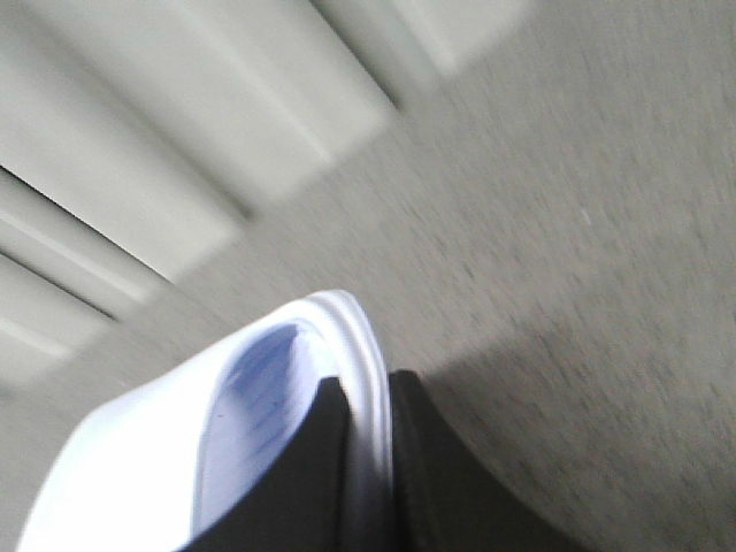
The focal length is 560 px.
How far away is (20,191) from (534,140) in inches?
15.47

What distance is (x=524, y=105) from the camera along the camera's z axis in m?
0.366

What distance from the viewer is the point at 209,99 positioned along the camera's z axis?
1.470 feet

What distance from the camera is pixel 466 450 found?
0.084 meters

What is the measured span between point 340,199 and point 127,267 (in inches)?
8.59

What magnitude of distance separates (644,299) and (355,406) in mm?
186

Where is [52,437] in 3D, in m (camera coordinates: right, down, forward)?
(-0.277, 0.150, 0.491)

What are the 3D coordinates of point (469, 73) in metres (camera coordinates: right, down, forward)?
(0.073, -0.144, 0.426)

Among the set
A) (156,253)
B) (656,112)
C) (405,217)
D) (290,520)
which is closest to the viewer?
(290,520)

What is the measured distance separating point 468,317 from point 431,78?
9.39 inches

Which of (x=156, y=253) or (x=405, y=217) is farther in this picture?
(x=156, y=253)

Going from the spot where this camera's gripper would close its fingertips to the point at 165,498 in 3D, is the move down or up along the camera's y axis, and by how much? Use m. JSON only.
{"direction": "down", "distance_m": 0.025}

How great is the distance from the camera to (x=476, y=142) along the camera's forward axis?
37.5 centimetres

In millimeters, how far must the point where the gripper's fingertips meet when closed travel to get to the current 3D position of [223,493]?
52

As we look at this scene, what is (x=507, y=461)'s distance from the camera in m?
0.234

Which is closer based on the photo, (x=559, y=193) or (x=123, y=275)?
(x=559, y=193)

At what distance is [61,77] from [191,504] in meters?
0.382

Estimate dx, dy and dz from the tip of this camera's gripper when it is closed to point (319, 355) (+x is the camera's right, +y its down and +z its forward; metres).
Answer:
(-0.015, -0.008, 0.031)

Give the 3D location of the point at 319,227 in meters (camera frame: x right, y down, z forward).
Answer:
(-0.041, -0.028, 0.431)

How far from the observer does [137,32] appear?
1.350 feet

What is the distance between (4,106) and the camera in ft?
1.313

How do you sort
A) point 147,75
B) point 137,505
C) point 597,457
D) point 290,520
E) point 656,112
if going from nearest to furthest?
point 290,520 < point 137,505 < point 597,457 < point 656,112 < point 147,75

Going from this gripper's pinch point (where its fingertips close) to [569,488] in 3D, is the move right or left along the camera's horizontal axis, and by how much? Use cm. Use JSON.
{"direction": "right", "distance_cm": 7.4}

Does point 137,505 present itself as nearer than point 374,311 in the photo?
Yes

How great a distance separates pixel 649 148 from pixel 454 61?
0.199 meters

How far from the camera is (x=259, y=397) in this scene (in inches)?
6.27

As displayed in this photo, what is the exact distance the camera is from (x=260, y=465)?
14.9cm
